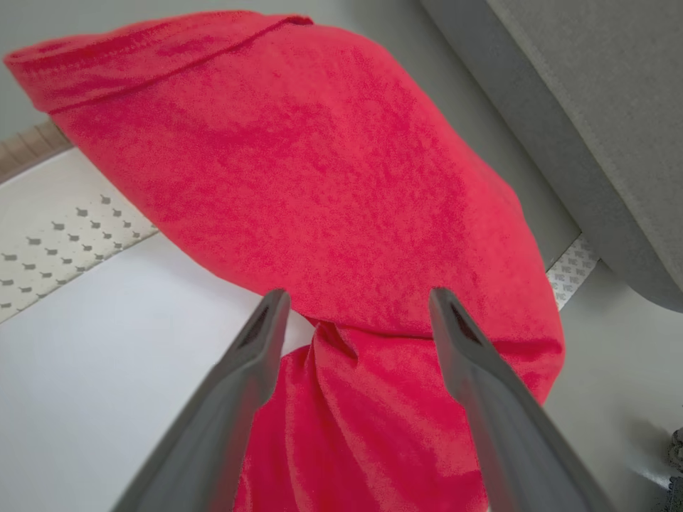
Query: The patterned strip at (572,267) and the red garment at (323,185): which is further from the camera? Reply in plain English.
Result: The farther one is the patterned strip.
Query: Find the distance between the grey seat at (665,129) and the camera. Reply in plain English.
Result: Approximately 24.1 cm.
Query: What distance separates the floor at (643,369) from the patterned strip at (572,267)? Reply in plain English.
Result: Close to 16.0 cm.
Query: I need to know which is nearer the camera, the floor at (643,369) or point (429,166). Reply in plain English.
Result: Point (429,166) is the nearer one.
